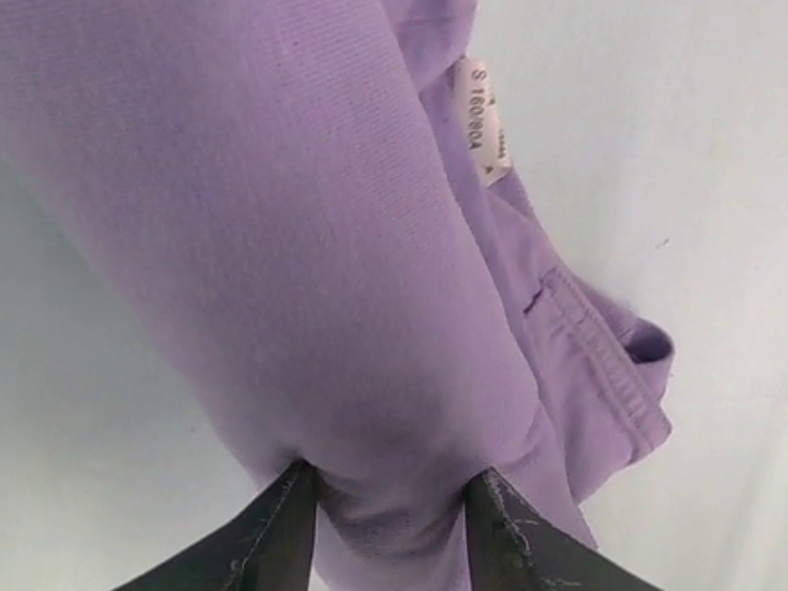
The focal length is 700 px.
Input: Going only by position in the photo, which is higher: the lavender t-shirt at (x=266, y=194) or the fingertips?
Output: the lavender t-shirt at (x=266, y=194)
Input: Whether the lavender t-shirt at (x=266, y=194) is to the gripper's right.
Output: no
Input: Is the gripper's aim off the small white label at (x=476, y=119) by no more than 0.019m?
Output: no
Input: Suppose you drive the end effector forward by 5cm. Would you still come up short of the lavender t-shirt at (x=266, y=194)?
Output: no
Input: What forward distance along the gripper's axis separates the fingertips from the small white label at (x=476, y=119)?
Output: roughly 9.4cm
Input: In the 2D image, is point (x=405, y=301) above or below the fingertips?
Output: above
